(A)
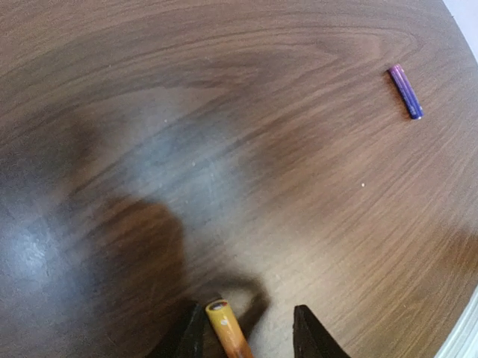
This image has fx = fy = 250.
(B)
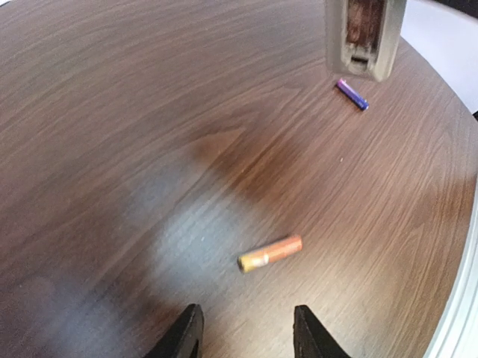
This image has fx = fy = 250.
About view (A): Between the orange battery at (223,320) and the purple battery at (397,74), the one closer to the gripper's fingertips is the orange battery.
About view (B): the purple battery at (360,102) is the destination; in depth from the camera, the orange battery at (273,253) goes farther
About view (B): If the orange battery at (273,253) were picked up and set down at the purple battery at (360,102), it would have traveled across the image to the right.
